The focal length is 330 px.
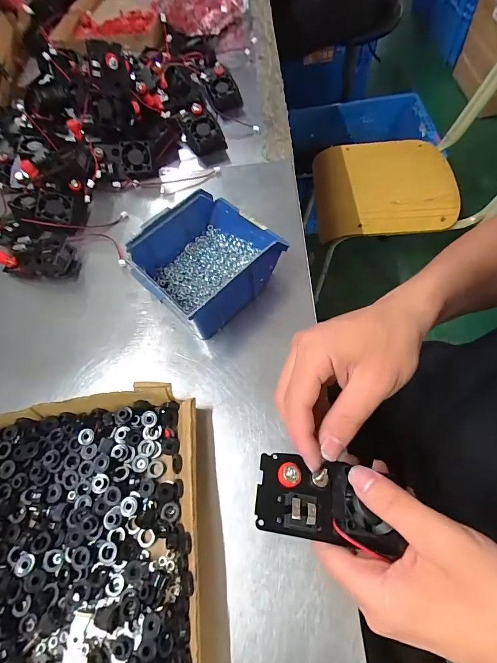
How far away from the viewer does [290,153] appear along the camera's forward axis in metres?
0.494

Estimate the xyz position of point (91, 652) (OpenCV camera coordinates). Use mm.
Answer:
(-115, 235, 244)

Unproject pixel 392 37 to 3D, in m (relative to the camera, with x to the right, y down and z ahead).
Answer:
(0.484, -0.987, 1.118)

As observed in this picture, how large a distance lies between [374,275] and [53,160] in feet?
4.073

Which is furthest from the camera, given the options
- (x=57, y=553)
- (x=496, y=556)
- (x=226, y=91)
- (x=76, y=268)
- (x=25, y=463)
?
(x=226, y=91)

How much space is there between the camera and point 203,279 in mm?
392

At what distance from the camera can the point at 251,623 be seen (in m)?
0.251

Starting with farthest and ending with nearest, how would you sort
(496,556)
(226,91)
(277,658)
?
(226,91) > (277,658) > (496,556)

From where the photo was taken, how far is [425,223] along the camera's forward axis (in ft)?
2.704

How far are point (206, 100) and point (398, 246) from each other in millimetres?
961

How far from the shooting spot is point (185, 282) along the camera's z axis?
39.4 centimetres

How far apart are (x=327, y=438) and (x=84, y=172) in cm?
46.5

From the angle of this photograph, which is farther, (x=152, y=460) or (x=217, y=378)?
(x=217, y=378)

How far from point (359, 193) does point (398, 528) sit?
90.1 cm

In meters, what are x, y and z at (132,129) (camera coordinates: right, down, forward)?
(-0.173, -0.300, 0.496)

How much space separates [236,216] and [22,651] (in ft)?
1.394

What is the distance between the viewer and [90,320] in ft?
1.317

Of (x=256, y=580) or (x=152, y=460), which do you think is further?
(x=152, y=460)

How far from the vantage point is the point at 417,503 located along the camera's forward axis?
0.194 meters

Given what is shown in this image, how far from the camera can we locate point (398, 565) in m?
0.188

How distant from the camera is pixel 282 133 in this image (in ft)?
1.707

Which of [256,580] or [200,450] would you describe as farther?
[200,450]

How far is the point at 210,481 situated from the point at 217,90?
590 mm
